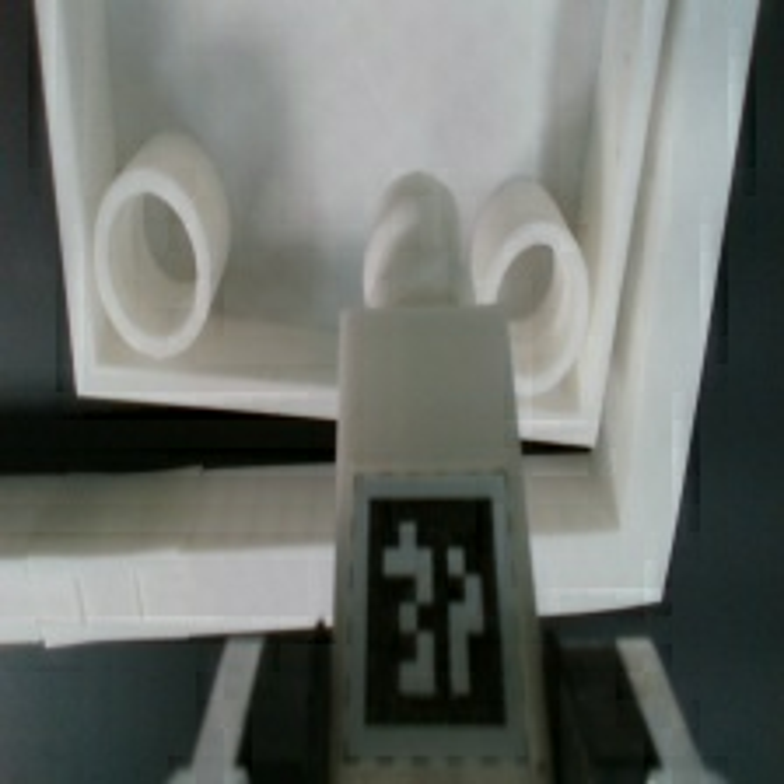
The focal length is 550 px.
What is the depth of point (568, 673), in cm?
7.7
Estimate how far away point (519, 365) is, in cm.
18.0
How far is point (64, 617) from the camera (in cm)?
19.3
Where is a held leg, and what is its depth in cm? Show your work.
Pixel: (428, 491)
Edge pixels: (337, 544), (526, 544)
Size in the image = 526 - 337 = 189 px
Real size: about 2.9 cm
Depth = focal length * real size / size in the image = 550 * 2.9 / 189 = 8.4 cm
